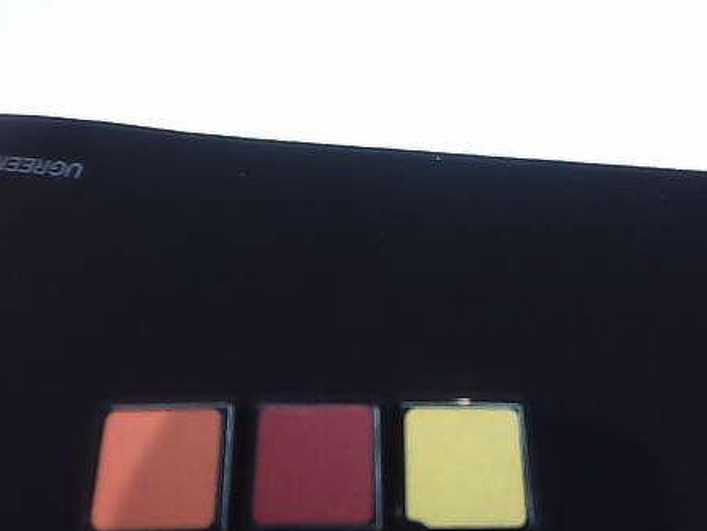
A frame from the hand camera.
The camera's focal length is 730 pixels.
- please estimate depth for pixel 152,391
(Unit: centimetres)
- Close to 21 centimetres.
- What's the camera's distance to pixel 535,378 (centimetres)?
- Maybe 19 centimetres.
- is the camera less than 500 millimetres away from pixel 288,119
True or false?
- true
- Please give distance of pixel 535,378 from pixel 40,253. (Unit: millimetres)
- Roughly 162 millimetres.
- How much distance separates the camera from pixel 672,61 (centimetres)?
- Maybe 24 centimetres.
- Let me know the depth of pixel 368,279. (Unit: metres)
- I'd estimate 0.21 metres.
